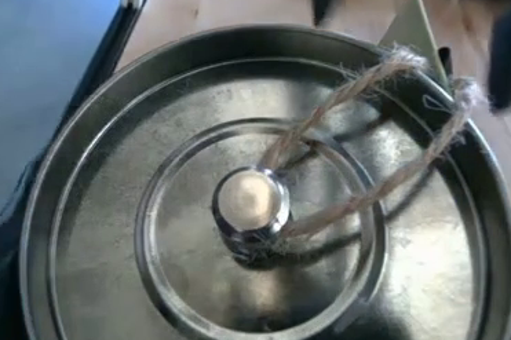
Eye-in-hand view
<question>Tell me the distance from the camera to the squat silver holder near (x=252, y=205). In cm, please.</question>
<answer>around 7.2 centimeters</answer>
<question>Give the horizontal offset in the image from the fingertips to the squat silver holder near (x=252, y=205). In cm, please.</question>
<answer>0.5 centimeters left</answer>
